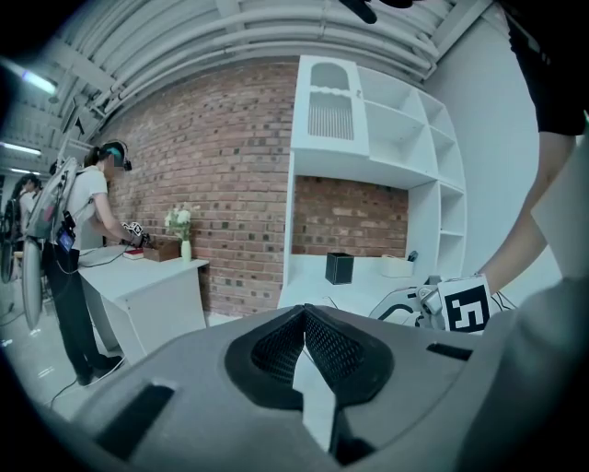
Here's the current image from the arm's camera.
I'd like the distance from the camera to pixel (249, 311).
Close to 31.6 in.

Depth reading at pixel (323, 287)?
I'd say 20.1 in.

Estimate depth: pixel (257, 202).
It's about 30.3 in away.

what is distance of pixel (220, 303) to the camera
Estimated at 31.5 in.

